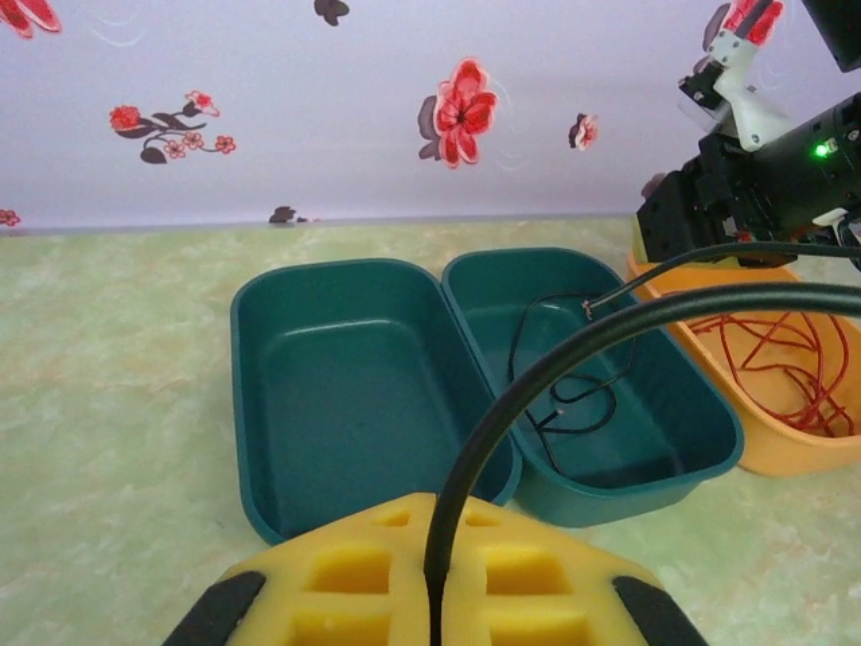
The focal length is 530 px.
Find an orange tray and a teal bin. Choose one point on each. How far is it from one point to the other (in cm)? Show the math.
Orange tray: at (778, 450), depth ~ 37.1 cm
Teal bin: at (363, 390), depth ~ 42.1 cm
Gap in the image plane ~ 30.1 cm
Depth gap = 42.1 - 37.1 = 5.0 cm
Straight-line distance = sqrt(gap in the image plane**2 + depth gap**2) = sqrt(30.1**2 + 5.0**2) = 30.5 cm
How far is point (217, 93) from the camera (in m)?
0.522
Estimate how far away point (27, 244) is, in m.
0.522
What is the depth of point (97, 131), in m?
0.520
